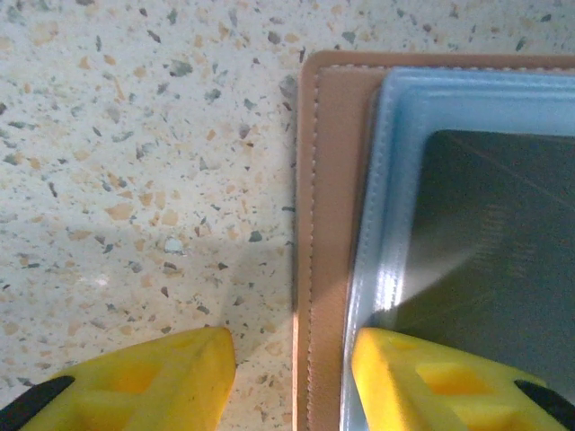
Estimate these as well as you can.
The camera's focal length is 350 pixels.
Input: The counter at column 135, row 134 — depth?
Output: About 2.9 inches.
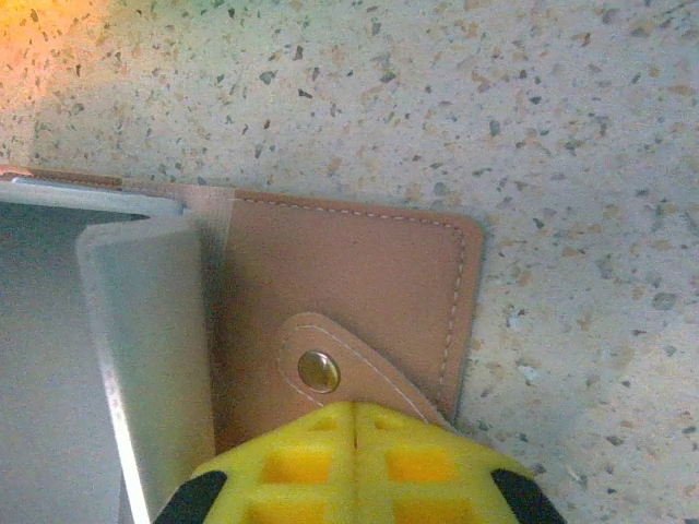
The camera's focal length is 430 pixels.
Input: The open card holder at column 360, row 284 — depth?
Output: About 3.7 inches.
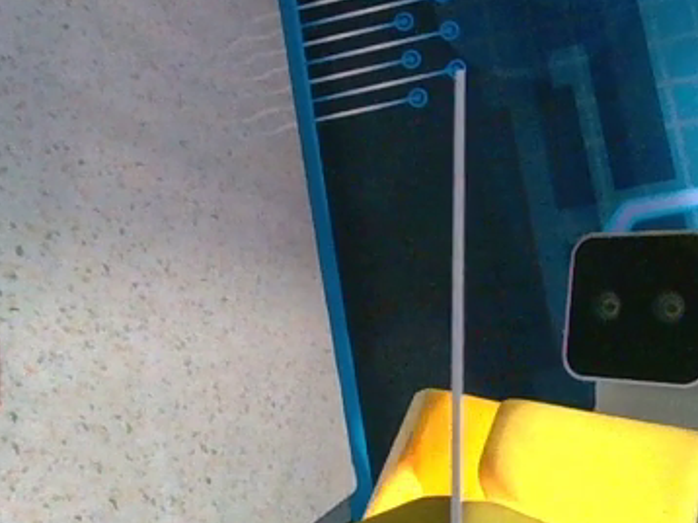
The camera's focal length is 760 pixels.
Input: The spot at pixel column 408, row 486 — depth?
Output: About 5.1 inches.
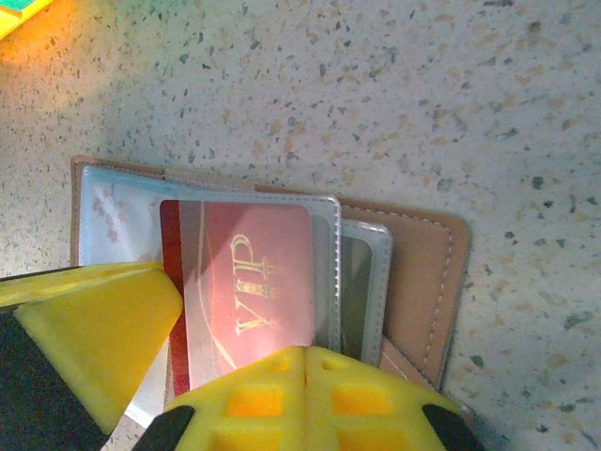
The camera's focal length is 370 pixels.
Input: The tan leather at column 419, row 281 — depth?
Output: About 3.4 inches.
